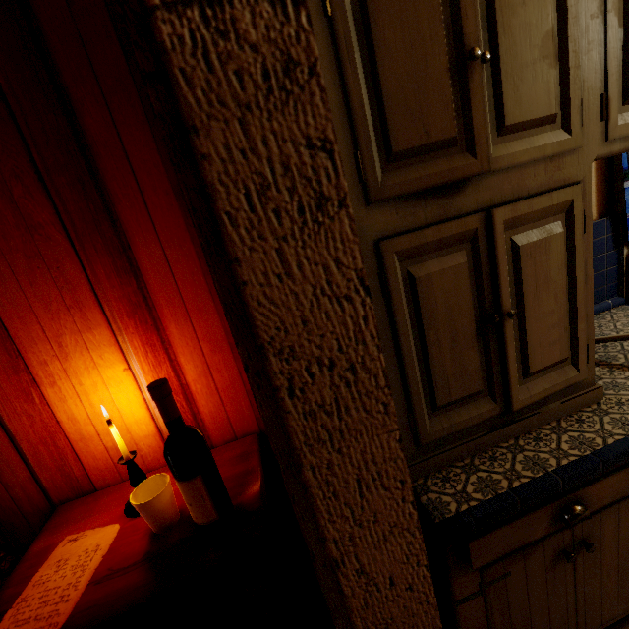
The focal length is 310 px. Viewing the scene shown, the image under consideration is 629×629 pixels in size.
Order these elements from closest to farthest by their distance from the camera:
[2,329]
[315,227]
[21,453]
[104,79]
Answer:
[315,227]
[104,79]
[2,329]
[21,453]

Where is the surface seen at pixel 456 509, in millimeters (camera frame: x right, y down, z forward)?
(359, 493, 795)

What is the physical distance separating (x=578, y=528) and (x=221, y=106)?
4.43 feet

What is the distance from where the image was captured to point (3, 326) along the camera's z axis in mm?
1046

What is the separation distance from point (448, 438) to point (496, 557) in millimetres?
296

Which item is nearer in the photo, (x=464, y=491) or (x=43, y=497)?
(x=464, y=491)

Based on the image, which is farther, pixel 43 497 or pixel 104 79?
pixel 43 497

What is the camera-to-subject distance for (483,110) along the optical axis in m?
0.70

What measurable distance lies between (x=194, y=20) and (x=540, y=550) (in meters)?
1.41

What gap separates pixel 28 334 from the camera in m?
1.07

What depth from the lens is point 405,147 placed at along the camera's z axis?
2.28ft

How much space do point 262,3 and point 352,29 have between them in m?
0.27

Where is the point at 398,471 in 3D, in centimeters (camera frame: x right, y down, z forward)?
(18, 34, 68)

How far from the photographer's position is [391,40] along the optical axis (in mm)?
641

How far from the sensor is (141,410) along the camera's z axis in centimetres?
121

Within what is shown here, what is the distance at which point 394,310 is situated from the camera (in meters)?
0.79

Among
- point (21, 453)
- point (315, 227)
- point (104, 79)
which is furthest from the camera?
point (21, 453)

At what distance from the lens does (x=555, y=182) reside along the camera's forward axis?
822 millimetres

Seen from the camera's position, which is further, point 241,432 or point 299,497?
point 241,432

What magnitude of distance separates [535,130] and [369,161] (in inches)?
17.9

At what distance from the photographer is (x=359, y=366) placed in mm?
608

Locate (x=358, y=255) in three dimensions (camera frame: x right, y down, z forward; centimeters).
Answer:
(8, -11, 56)

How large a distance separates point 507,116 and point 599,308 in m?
1.31
